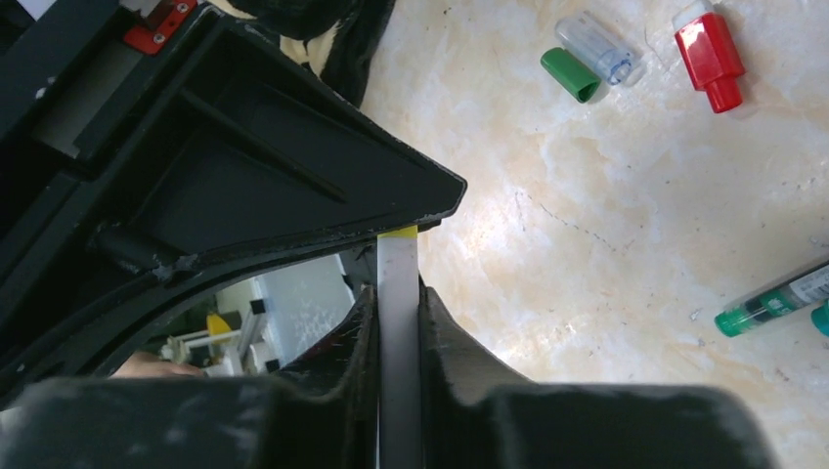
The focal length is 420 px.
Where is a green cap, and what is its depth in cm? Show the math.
Position in the image: (568, 70)
Endpoints: (549, 51), (592, 93)
Apparent size = sqrt((592 - 549)**2 + (93 - 51)**2) = 60 px
Actual size ~ 3.0 cm
Depth = focal length * actual size / apparent size = 420 * 3.0 / 60 = 21.0 cm
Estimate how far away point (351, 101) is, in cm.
39.7
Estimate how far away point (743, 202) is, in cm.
15.5
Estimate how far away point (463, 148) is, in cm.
28.2
